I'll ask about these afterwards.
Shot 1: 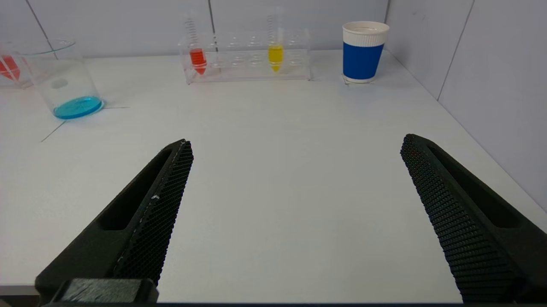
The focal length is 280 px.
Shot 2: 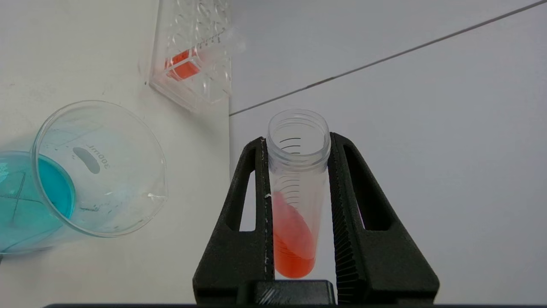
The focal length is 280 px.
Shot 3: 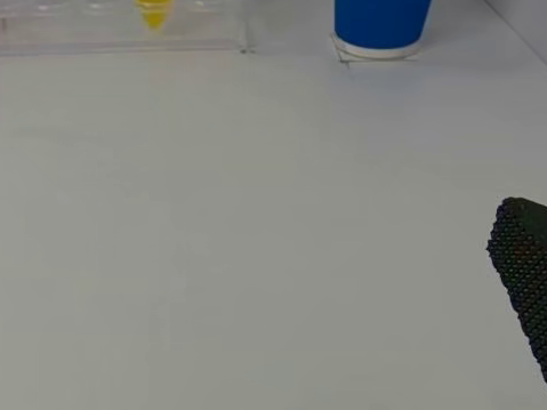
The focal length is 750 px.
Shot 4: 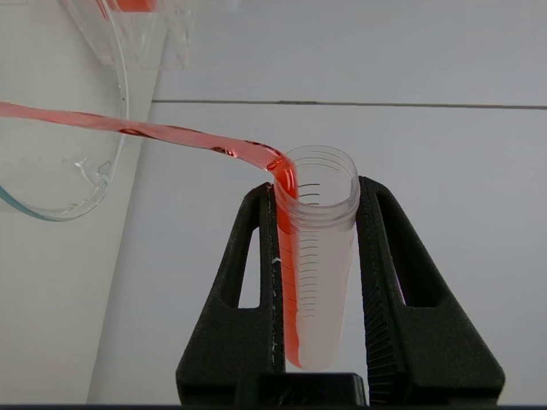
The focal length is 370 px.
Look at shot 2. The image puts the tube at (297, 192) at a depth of 127 mm.
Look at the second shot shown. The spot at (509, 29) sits 339 mm from the camera.
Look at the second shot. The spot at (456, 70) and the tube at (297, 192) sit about 343 mm from each other.
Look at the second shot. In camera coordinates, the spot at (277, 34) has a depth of 517 mm.
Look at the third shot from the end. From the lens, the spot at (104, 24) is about 302 mm away.
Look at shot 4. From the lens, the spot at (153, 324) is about 347 mm away.
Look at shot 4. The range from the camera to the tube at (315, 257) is 162 mm.
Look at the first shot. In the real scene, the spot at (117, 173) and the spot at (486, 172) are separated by 426 mm, point to point.
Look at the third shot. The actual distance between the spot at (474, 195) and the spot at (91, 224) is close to 192 mm.
